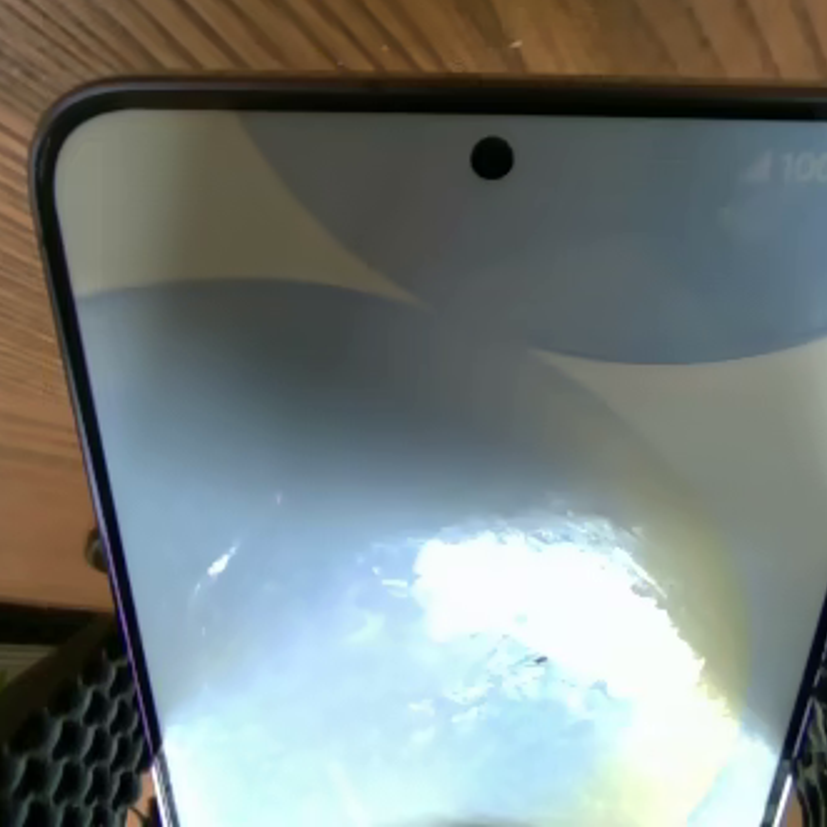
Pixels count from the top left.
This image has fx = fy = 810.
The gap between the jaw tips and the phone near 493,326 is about 4.7 centimetres.
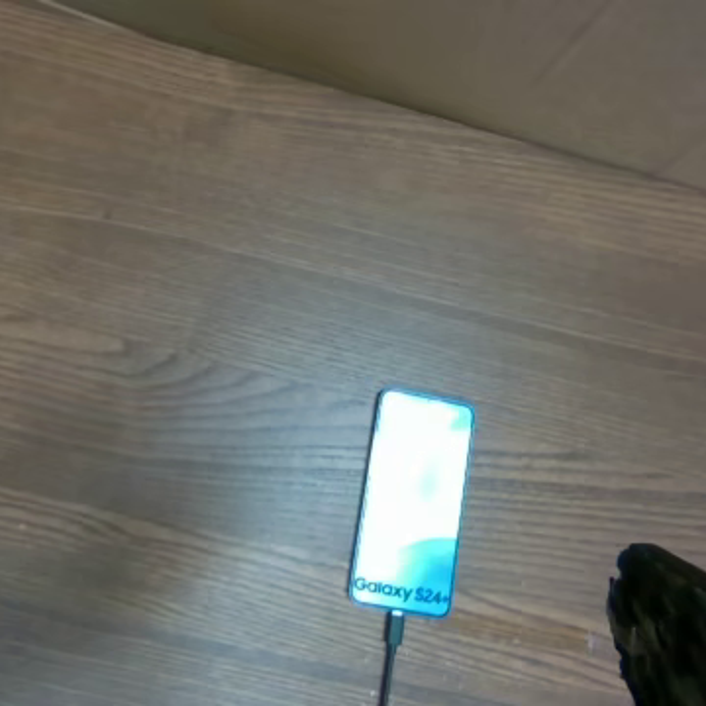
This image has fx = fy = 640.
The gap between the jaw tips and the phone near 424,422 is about 40.9 centimetres.
